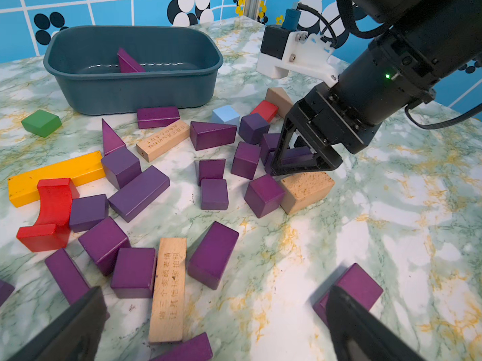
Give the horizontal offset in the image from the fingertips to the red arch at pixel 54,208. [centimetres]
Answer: Just about 15.3 cm left.
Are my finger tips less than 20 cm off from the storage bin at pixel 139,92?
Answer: No
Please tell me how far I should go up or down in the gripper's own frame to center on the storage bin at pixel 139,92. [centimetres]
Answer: Shift 3.5 cm up.
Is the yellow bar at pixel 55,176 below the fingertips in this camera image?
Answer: No.
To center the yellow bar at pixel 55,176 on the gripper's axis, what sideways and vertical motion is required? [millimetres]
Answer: The gripper should go 167 mm left and 27 mm down.
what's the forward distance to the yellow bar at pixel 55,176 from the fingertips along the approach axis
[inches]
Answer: It's 6.0 in.
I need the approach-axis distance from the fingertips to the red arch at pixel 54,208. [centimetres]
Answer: About 11.9 cm along the axis.
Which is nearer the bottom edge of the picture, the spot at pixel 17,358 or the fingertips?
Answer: The spot at pixel 17,358 is nearer the bottom of the picture than the fingertips.
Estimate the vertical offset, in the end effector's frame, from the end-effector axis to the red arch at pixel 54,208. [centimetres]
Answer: For the arm to point straight at the red arch at pixel 54,208, its up/down shift in gripper coordinates is 4.3 cm down.
